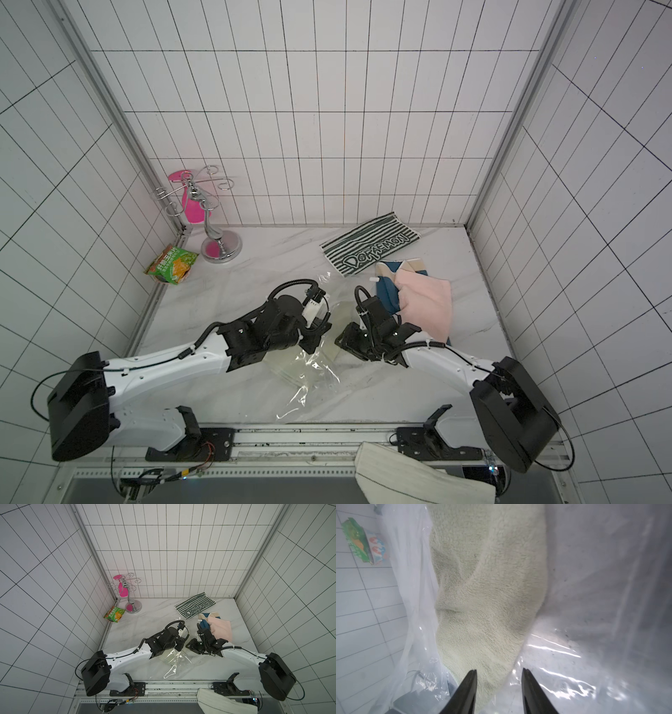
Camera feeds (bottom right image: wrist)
Question: Where do I need to move, side to side and up and down, to be pointing at the pale green folded towel seen at (490, 586)? Answer in a sentence.
Answer: That's 11 mm to the left and 53 mm up.

